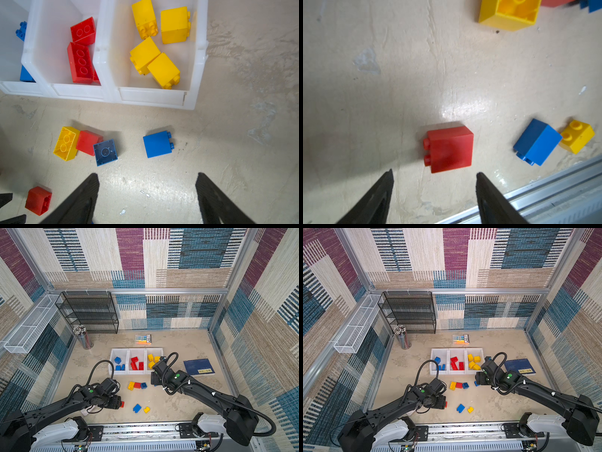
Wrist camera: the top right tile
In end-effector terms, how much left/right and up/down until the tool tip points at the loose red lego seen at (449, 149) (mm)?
13 right / 9 up
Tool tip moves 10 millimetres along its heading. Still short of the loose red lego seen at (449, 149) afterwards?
Yes.
